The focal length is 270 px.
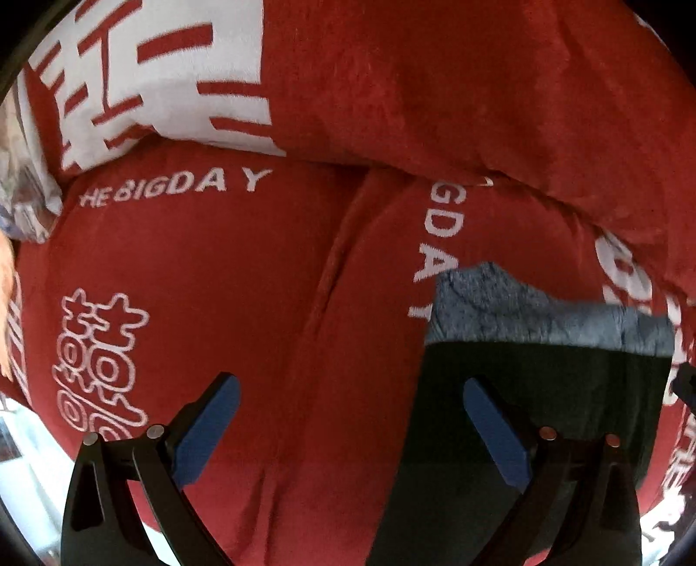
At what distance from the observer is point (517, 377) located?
10.9 centimetres

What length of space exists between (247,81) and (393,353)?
0.726 feet

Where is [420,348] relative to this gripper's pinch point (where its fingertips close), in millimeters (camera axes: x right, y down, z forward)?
(53, 3, 63)

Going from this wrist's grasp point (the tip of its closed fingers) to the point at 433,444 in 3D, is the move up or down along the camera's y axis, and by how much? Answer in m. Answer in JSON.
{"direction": "down", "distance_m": 0.040}

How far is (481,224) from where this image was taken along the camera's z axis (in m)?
0.210

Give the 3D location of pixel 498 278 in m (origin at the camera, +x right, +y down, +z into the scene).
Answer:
(0.079, -0.010, 0.128)

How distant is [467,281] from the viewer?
0.132m

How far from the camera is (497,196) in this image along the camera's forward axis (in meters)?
0.214

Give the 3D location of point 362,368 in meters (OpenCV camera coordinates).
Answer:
(0.010, 0.053, 0.196)

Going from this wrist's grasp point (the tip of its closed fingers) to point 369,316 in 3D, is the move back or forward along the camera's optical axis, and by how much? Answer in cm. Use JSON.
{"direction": "forward", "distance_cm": 7.4}

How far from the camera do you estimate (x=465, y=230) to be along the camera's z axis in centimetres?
21.1

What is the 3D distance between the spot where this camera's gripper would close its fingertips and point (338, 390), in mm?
73

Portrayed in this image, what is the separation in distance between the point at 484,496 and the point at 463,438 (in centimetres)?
4.0

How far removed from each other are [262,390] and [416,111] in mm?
241

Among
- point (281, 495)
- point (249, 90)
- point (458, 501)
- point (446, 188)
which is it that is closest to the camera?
point (458, 501)

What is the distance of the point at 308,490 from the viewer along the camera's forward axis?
176mm

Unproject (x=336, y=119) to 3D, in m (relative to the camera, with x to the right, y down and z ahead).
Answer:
(-0.009, -0.122, 0.157)

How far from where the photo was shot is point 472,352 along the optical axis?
11.8 centimetres

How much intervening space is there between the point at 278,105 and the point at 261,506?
0.320 meters

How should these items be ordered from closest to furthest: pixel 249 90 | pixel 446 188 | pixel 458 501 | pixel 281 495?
pixel 458 501 → pixel 249 90 → pixel 281 495 → pixel 446 188

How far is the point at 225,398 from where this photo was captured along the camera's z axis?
0.314 ft

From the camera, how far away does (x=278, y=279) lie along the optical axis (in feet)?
0.700

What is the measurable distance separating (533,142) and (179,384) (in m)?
0.338

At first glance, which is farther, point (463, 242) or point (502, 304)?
point (463, 242)

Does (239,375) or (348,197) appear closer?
(239,375)

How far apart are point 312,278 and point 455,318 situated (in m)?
0.127

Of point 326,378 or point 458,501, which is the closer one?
point 458,501
